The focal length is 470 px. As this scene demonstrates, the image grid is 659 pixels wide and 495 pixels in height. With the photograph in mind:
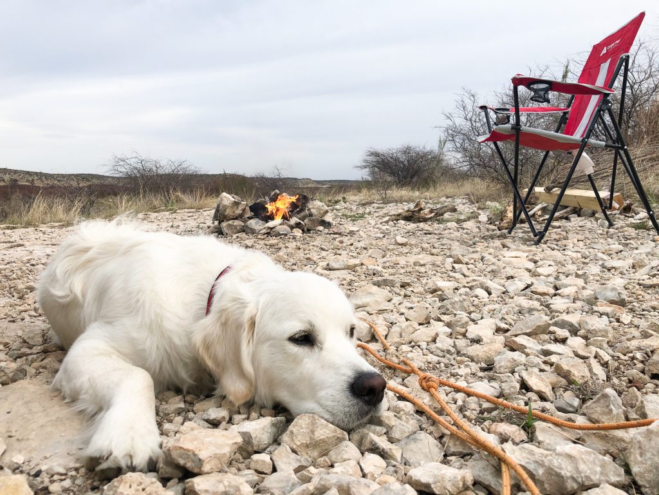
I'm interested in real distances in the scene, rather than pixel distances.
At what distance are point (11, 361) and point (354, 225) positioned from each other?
5.17 meters

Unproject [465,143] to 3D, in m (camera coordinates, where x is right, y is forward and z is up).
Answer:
(3.99, 13.79, 3.05)

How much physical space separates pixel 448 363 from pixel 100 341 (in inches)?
62.6

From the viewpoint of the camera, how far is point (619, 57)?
4.99m

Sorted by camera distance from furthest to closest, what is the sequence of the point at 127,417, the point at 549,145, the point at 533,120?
the point at 533,120 → the point at 549,145 → the point at 127,417

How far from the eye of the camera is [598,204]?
5.97 meters

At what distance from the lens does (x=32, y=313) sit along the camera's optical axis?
132 inches

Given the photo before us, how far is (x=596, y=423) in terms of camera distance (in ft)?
5.29

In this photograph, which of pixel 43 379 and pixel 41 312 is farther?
pixel 41 312

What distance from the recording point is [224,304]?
1.94m

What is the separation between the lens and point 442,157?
16.1m

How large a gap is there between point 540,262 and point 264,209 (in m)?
3.93

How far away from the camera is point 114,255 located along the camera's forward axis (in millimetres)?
2445

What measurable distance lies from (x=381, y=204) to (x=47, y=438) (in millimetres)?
8995

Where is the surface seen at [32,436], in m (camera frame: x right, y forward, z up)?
(-1.05, 1.66, -0.67)

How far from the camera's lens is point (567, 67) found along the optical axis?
952 centimetres

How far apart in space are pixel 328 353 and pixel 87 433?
35.0 inches

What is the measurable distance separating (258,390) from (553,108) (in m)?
5.86

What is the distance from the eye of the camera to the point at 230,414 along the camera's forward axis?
188 centimetres

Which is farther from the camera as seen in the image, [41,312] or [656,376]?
[41,312]

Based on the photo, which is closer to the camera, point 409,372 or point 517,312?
point 409,372

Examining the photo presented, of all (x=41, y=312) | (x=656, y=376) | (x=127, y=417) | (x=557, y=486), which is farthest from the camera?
(x=41, y=312)

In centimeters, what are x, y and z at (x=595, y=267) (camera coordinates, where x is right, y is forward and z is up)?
(210, 371, -16)
